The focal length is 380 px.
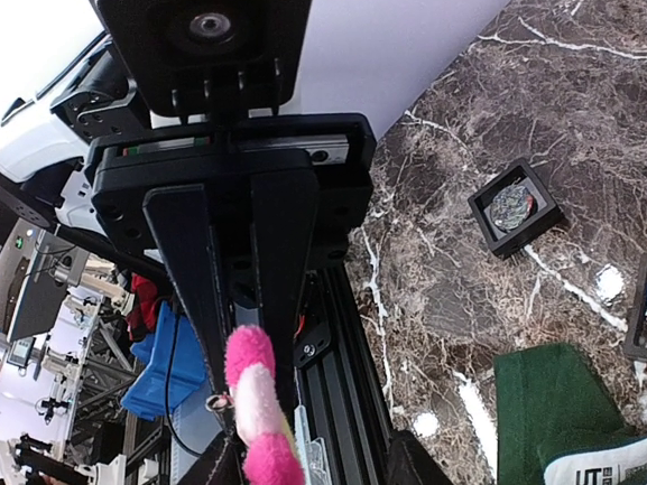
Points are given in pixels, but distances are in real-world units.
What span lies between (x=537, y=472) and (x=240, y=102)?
0.269m

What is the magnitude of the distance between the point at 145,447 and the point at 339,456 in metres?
0.584

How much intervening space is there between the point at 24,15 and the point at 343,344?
2.116 feet

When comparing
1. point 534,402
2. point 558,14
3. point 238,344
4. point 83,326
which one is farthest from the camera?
point 83,326

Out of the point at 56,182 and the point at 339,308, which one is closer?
the point at 56,182

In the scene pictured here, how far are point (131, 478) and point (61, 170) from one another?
2.603ft

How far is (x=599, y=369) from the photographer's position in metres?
0.203

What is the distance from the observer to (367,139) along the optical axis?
127 millimetres

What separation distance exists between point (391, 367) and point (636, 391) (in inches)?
8.80

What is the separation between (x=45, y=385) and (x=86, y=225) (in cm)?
317.8

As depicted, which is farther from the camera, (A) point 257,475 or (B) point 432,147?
(B) point 432,147

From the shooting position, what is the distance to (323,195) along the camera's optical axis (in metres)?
0.137

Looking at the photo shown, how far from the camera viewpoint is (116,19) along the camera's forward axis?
0.049 m

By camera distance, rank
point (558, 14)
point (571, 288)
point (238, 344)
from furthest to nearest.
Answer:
1. point (558, 14)
2. point (571, 288)
3. point (238, 344)

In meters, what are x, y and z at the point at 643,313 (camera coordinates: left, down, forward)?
(-0.207, 0.044, 0.186)

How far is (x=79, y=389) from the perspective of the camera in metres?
2.565

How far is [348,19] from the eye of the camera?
477 millimetres

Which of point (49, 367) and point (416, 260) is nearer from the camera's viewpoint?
point (416, 260)

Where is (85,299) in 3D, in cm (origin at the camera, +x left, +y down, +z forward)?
(233.2, 55.1, 324.3)

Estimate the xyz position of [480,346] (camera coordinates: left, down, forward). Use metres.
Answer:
(-0.129, 0.085, 0.289)

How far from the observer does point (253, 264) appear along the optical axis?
105 millimetres

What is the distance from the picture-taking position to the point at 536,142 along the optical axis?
1.074 ft

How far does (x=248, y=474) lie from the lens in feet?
0.222
